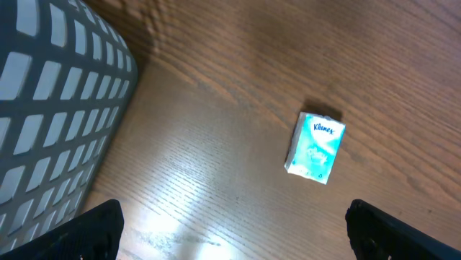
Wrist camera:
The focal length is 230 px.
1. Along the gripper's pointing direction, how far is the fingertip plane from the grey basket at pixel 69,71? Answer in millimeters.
84 millimeters
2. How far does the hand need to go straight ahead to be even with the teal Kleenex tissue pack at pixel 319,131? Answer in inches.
6.8 inches
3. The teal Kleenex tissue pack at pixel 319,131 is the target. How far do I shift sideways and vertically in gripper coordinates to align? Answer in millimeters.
Right: 101 millimeters, down: 48 millimeters
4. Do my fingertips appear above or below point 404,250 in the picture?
Above
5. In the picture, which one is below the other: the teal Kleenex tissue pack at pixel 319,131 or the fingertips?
The fingertips
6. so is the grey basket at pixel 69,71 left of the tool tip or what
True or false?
True
